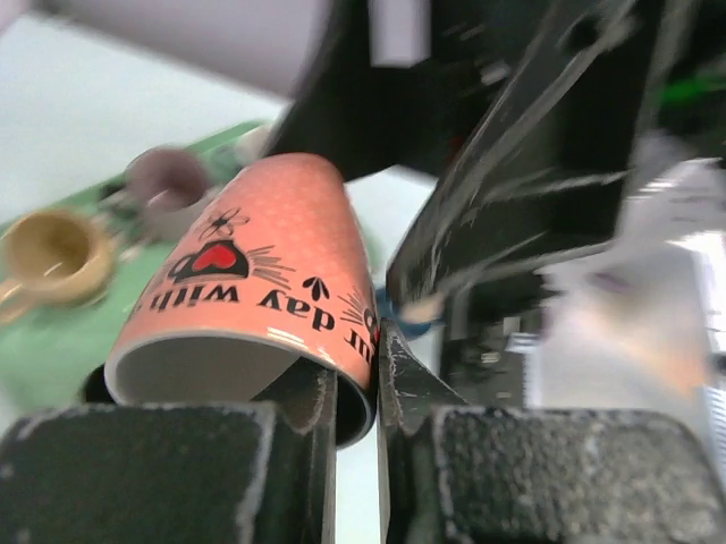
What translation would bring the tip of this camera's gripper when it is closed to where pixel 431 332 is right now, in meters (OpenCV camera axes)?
(0.095, 0.064, 0.487)

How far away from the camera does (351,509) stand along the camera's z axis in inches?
3.23

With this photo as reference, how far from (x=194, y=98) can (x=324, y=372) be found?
2.293ft

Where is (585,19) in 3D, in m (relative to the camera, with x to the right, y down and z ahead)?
(0.055, -0.064, 0.110)

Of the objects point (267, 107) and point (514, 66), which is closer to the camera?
point (514, 66)

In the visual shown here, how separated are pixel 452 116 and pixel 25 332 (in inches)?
20.51

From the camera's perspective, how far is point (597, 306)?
29.12 inches

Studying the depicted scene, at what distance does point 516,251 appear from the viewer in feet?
0.464

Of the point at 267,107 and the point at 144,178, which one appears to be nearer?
the point at 144,178

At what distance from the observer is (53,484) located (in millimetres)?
31

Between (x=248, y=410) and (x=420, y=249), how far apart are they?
88 millimetres

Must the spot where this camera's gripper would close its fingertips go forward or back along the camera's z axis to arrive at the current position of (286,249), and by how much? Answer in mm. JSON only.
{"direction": "back", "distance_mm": 37}

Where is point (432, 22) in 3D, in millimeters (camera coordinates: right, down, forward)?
(28, -109, 188)

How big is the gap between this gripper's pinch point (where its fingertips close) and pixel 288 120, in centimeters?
9.4

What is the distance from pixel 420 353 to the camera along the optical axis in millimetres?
618

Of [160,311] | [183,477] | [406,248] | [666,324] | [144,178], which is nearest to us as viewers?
[183,477]

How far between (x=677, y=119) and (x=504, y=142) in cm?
16.7

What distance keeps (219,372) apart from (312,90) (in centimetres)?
11.9

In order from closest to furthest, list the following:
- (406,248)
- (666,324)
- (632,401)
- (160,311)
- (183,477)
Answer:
1. (183,477)
2. (160,311)
3. (406,248)
4. (632,401)
5. (666,324)

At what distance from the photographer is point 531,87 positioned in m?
0.116

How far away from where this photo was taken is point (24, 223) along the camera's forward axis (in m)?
0.445

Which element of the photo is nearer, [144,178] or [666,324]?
[144,178]

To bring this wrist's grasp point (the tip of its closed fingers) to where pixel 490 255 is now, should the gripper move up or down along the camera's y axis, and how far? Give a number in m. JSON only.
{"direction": "up", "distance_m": 0.024}

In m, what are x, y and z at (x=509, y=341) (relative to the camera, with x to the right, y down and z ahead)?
(0.212, 0.098, 0.656)

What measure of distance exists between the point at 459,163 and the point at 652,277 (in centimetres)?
85.3

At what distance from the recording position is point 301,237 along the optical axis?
4.66 inches

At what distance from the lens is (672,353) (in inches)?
29.43
